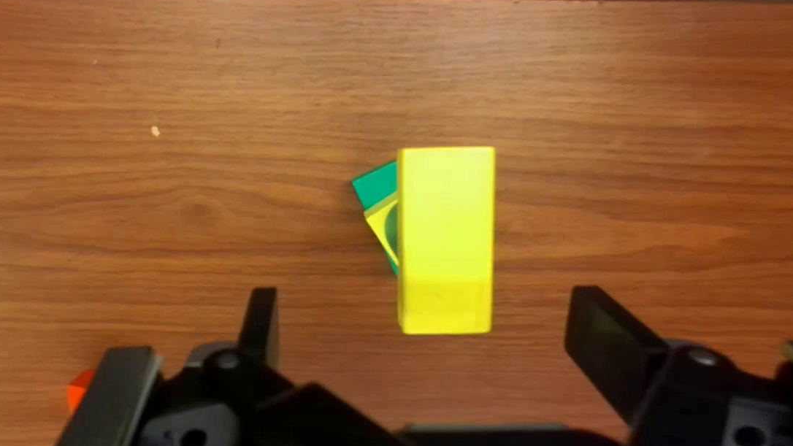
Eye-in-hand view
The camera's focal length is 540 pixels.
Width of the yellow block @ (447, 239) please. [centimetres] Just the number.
3.1

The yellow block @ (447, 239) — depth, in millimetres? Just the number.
177

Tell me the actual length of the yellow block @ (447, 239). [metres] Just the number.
0.062

